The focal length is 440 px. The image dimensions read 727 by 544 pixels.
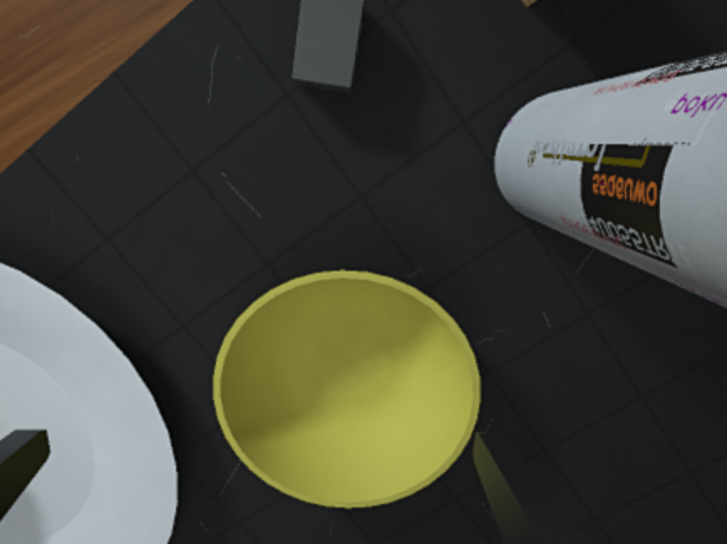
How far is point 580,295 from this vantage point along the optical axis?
0.683 feet

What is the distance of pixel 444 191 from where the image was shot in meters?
0.19

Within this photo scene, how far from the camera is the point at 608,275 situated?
0.21 m

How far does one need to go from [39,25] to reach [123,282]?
0.372ft

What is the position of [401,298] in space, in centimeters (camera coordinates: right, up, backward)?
(1.6, -1.1, -18.8)

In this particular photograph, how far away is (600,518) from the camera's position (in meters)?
0.24

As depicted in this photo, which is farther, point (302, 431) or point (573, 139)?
point (302, 431)

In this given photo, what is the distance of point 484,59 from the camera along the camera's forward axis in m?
0.18

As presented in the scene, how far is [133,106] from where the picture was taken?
0.18 metres

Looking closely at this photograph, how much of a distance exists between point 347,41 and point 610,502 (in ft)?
0.85

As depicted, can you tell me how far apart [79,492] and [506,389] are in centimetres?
23.1

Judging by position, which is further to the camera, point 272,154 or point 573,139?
point 272,154

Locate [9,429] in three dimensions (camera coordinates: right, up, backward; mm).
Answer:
(-183, -81, -222)

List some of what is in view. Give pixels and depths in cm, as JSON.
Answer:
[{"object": "plate", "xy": [61, 384], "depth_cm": 21.4}, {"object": "bowl", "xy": [347, 389], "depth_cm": 21.7}, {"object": "block", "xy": [329, 37], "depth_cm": 15.7}, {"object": "can", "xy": [657, 171], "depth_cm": 8.6}]

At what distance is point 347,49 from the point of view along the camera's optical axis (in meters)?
0.16

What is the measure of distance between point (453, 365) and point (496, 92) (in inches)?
4.58

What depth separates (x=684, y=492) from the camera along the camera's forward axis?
0.24 m
